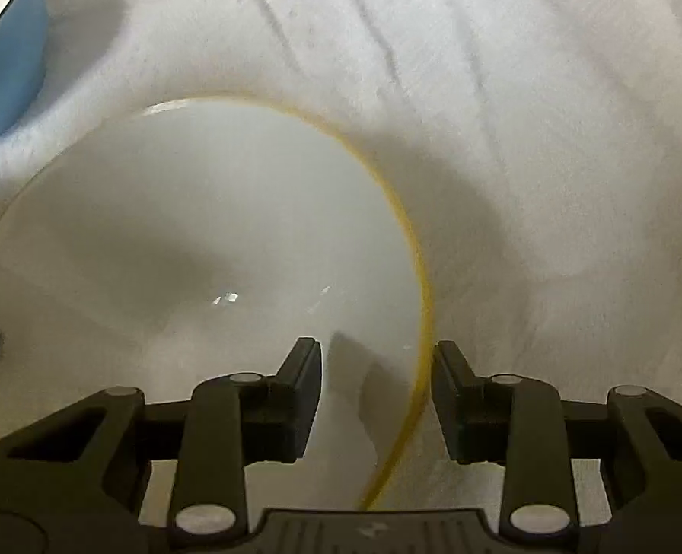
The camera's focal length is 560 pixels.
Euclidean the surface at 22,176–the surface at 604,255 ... 29 centimetres
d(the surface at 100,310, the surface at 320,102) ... 14 centimetres
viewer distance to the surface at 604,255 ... 19 centimetres
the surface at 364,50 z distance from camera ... 26 centimetres
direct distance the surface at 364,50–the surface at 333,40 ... 2 centimetres
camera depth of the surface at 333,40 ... 27 centimetres
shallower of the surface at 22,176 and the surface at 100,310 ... the surface at 100,310
